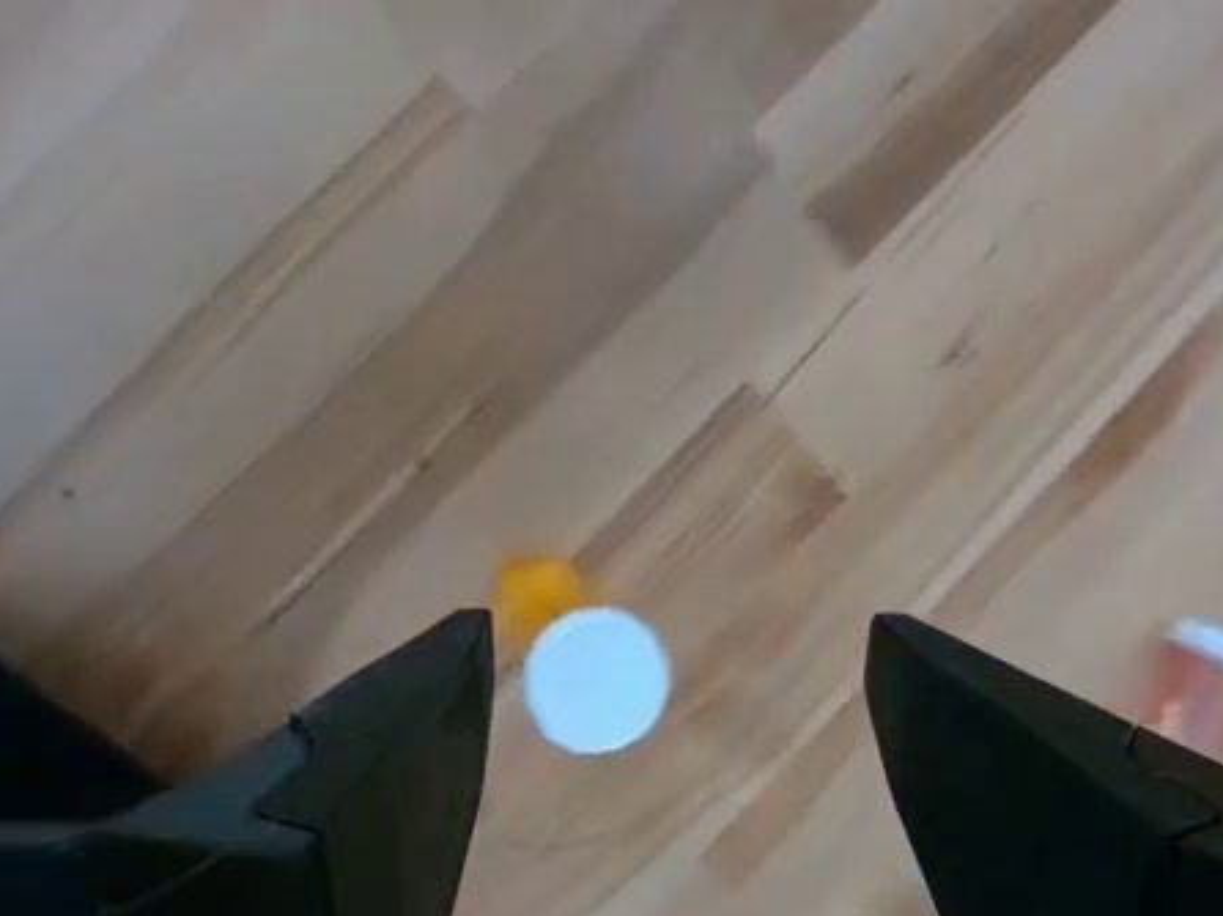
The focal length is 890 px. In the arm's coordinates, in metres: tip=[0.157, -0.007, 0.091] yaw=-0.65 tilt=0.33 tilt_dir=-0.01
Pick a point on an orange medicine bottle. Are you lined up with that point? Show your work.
Orange medicine bottle: at (596, 681)
Going straight down, the gripper lands at: (532, 504)
Error right in the picture: about 0.003 m
Error up in the picture: about -0.028 m
Picture right, in the arm's axes = (cos(yaw), sin(yaw)) = (cos(-0.65), sin(-0.65)) = (0.796, -0.605)
Picture up, in the arm's axes = (-sin(yaw), cos(yaw)) = (0.605, 0.796)
Move = error right * picture right + error up * picture up = 0.003 * (0.796, -0.605) + (-0.028) * (0.605, 0.796) = (-0.015, -0.024) m
New position = tip + move = (0.157, -0.007) + (-0.015, -0.024) = (0.142, -0.031) m
Distance to move = sqrt((-0.015)^2 + (-0.024)^2) = 0.028 m
Lined up (within 0.02 m)? 0.028 >= 0.02, so no
